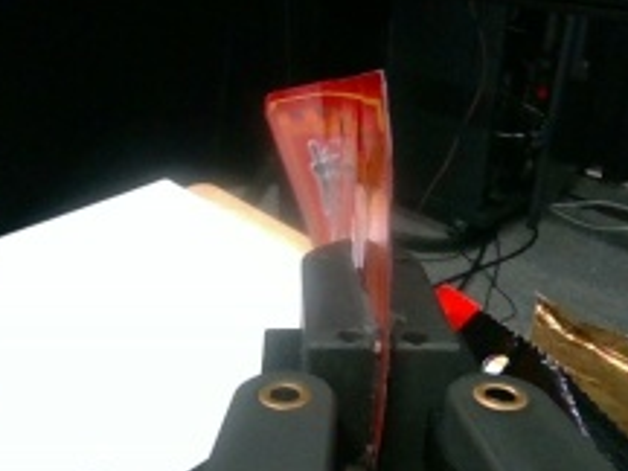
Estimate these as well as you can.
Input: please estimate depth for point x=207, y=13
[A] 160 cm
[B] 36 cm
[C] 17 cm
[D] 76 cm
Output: A
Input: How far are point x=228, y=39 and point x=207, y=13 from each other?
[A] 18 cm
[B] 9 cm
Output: B
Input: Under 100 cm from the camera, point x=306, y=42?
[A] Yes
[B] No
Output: B
